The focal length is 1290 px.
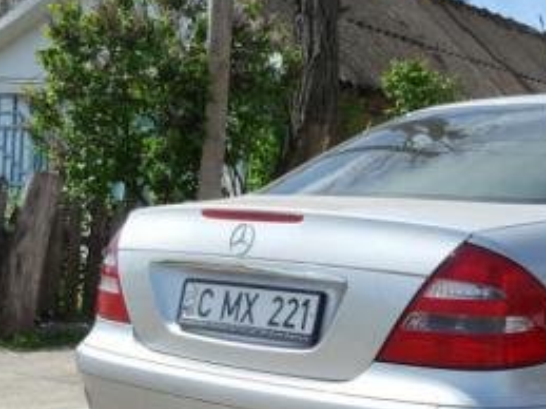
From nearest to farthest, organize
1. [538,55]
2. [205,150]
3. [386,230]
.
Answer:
1. [386,230]
2. [205,150]
3. [538,55]

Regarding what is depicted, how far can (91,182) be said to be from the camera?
11065mm

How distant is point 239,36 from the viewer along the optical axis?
1094cm

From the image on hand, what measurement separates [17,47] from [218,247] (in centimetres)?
2140

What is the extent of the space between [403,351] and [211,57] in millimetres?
6422

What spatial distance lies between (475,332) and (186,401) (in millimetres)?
930

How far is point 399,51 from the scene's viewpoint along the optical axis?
21.7 m

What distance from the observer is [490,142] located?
13.8 feet

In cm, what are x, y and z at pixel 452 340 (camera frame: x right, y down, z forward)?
(44, 33, 313)

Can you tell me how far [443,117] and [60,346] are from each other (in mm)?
6218

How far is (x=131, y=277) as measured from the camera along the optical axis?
13.1 ft

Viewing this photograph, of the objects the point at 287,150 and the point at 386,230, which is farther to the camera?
the point at 287,150

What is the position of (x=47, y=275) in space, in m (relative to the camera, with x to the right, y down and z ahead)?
(-1.83, 0.59, 10.88)

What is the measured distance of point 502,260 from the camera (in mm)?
3158

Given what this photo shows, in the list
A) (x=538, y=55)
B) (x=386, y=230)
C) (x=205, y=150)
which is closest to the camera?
(x=386, y=230)

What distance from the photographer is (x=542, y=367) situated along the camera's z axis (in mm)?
3106

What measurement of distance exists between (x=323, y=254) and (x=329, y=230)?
76mm

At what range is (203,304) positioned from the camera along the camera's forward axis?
372 centimetres

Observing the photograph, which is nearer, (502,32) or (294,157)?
(294,157)

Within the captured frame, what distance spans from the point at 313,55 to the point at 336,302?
728 cm

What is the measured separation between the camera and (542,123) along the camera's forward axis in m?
4.26

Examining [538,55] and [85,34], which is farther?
[538,55]

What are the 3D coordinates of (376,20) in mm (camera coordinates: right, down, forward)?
(1797, -3175, 22521)
